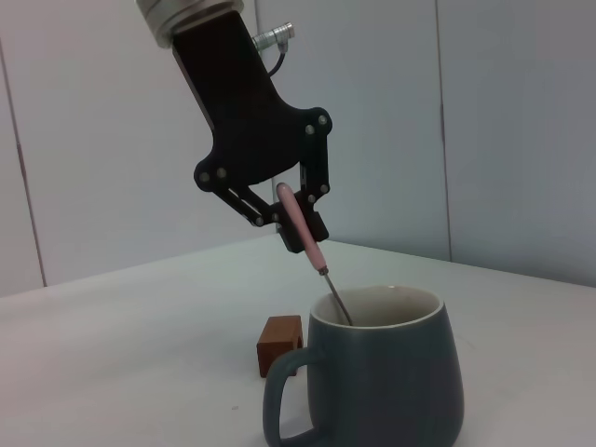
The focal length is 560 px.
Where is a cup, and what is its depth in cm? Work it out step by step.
Position in the image: (386, 386)
Opposite edges: (272, 366), (458, 366)
Size in the image = 458 - 272 = 186 px
Actual size: about 10.6 cm
Depth = focal length * actual size / size in the image = 560 * 10.6 / 186 = 31.9 cm
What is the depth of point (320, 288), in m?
0.696
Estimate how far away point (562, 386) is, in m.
0.406
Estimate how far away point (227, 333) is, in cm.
57.1
